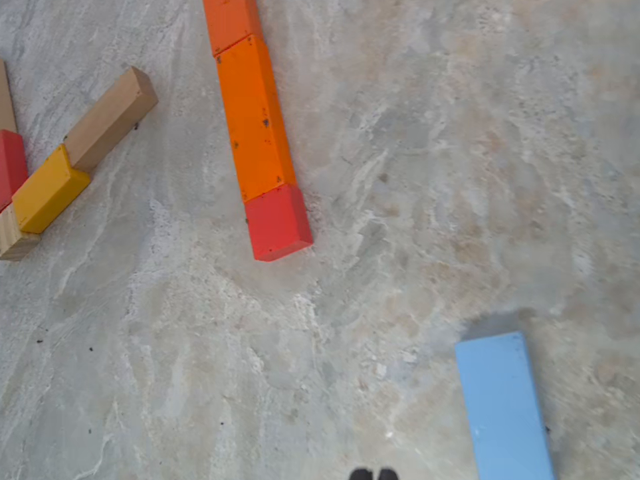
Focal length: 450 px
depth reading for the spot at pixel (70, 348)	0.33 meters
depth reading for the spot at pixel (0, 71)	0.41 meters
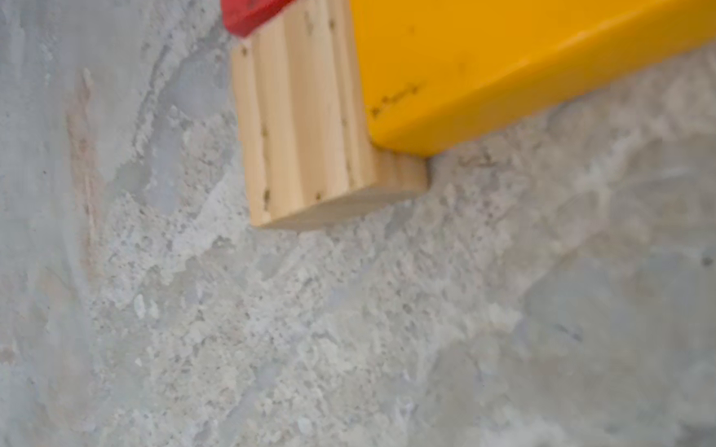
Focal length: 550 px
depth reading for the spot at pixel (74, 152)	0.19 meters
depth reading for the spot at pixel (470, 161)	0.09 meters
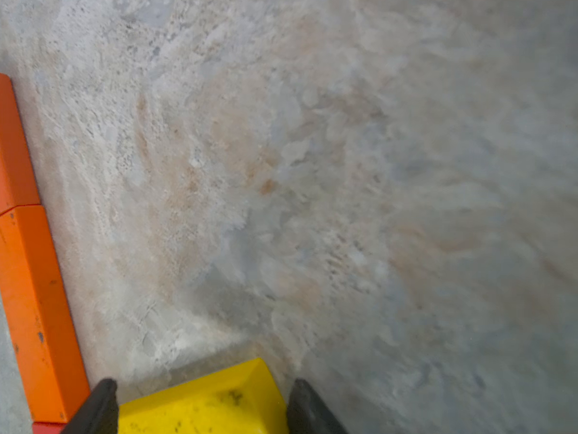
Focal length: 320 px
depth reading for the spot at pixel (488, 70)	0.08 meters
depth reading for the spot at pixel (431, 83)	0.09 meters
